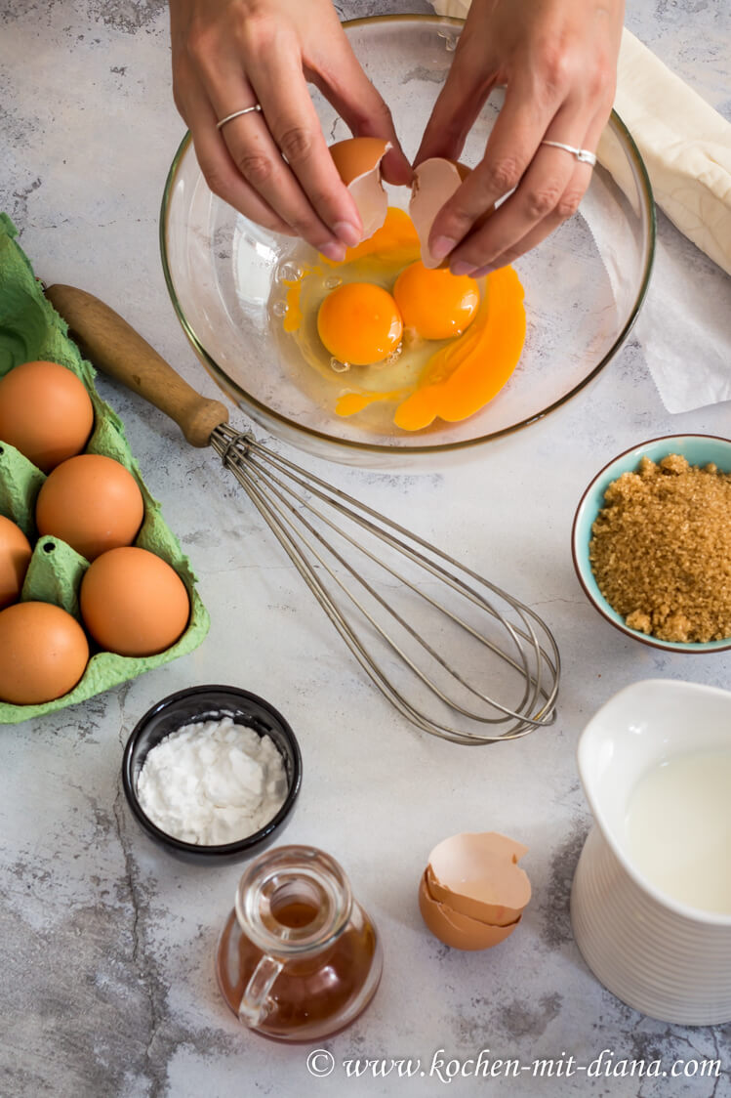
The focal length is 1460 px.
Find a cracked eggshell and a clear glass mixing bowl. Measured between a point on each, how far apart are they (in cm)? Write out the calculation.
Cracked eggshell: pixel (432, 197), depth ≈ 56.1 cm
Clear glass mixing bowl: pixel (551, 274), depth ≈ 61.6 cm
Gap across the image ≈ 5.6 cm
Depth gap = 61.6 - 56.1 = 5.5 cm
Total distance = √(gap across the image² + depth gap²) = √(5.6² + 5.5²) = 7.8 cm
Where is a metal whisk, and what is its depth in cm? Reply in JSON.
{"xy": [362, 567], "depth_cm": 62.8}
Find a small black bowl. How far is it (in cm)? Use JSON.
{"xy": [212, 710], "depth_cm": 58.4}
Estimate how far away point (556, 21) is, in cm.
49.3
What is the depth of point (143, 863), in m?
0.57
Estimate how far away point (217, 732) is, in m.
0.58
